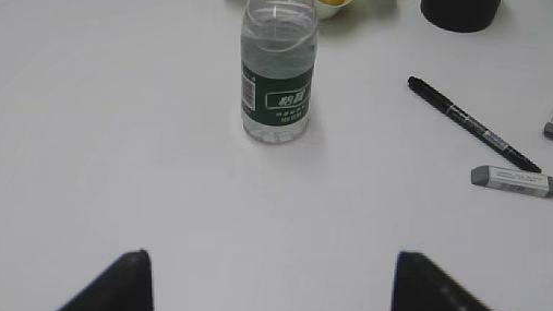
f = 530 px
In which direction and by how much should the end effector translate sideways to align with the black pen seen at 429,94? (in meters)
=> Best guess: 0.152 meters to the right.
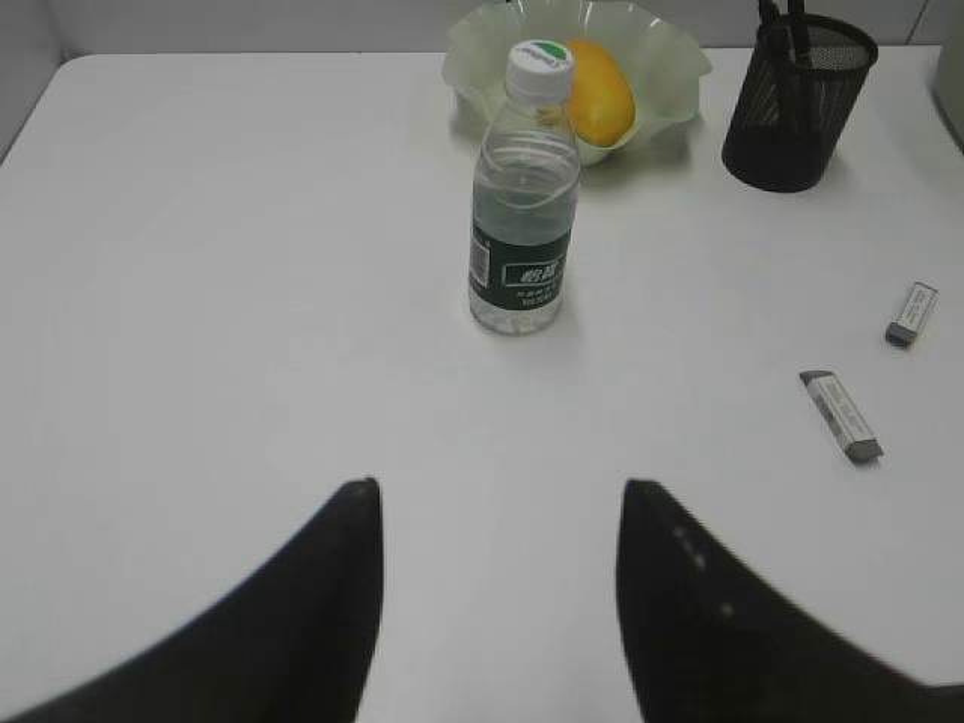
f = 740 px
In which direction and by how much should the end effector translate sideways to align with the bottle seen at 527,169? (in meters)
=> Best guess: 0.019 meters to the right.
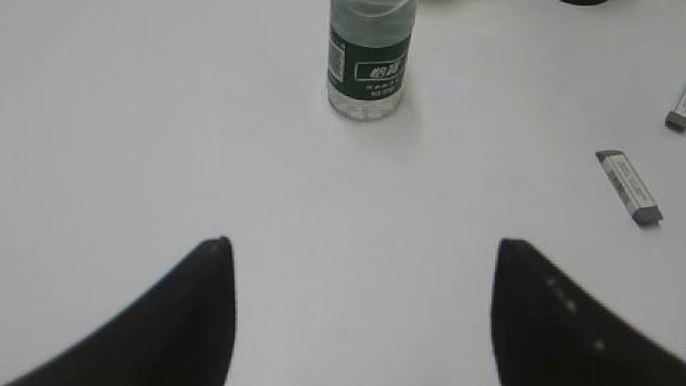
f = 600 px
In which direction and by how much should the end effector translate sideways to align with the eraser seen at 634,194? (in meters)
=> Best guess: 0.191 meters to the right.
